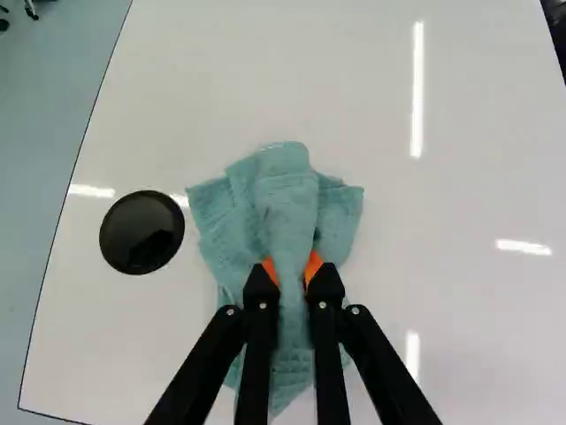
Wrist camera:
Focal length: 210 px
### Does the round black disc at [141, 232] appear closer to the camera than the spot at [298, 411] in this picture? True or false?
false

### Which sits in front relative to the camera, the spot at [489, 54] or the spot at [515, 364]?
Looks like the spot at [515, 364].

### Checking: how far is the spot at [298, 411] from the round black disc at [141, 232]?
approx 23.0 cm

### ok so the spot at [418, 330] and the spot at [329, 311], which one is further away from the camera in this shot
Looks like the spot at [418, 330].

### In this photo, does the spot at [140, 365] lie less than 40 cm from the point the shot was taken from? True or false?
true

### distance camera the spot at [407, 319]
Roughly 20.5 cm.

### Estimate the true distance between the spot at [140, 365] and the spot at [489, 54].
~55.4 cm

